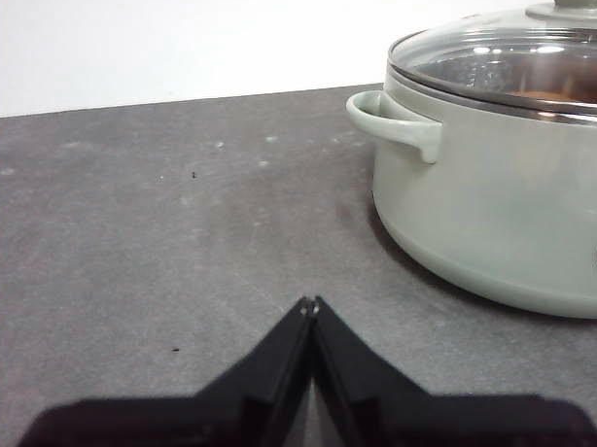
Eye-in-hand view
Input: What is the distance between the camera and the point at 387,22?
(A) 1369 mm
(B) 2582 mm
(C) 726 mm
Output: C
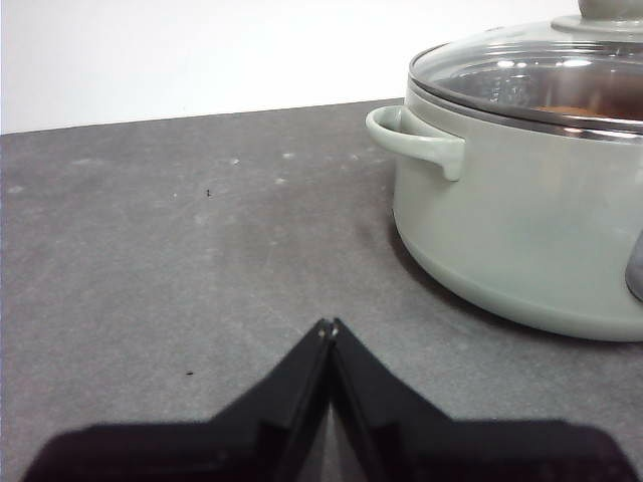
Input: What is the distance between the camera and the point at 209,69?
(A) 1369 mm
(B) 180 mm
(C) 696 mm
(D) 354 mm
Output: C
